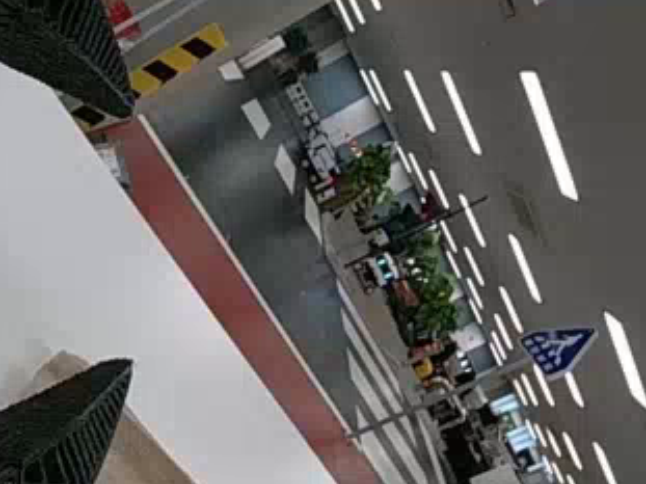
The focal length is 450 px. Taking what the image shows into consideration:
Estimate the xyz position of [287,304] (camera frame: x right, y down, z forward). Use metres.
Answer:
(-0.303, 0.533, 3.862)

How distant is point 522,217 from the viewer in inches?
229.84

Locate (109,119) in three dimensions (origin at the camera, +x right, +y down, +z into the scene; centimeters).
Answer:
(-98.5, -56.5, 204.1)

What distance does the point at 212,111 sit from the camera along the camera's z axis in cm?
465.2

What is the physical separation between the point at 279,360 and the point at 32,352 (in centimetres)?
283.1

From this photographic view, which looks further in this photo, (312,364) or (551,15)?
(312,364)

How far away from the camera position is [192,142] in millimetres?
3529

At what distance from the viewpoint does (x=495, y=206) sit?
688.3 cm

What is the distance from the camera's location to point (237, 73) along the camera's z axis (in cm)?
750.1

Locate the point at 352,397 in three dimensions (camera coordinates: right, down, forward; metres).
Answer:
(0.276, 1.482, 4.293)

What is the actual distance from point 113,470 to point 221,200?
3.355m

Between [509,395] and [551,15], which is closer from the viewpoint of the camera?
[551,15]

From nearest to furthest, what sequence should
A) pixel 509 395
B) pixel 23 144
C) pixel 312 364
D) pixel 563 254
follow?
1. pixel 23 144
2. pixel 312 364
3. pixel 563 254
4. pixel 509 395

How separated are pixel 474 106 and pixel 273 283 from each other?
3667 millimetres

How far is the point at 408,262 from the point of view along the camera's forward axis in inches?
400.90

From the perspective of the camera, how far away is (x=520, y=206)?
5.723 metres

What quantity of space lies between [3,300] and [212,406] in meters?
0.223

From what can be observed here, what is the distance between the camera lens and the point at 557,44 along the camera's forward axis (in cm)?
320.9

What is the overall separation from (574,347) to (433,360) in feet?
21.622

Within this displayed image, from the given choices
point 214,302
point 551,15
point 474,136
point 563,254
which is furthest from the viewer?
point 474,136

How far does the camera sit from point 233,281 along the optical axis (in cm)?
294.3

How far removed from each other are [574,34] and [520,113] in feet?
4.987

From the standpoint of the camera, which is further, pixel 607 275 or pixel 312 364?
pixel 607 275
